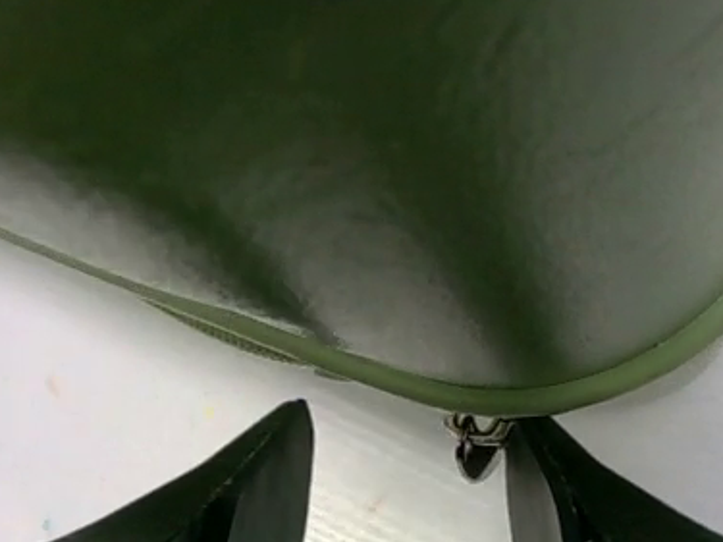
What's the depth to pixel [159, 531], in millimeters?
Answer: Roughly 86 millimeters
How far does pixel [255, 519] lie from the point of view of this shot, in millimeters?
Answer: Roughly 105 millimeters
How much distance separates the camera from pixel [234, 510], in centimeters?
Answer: Roughly 9.4 centimeters
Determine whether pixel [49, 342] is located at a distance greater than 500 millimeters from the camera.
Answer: No
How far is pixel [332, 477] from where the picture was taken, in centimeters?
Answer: Roughly 25.5 centimeters
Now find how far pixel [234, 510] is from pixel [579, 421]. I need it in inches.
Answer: Roughly 6.1 inches
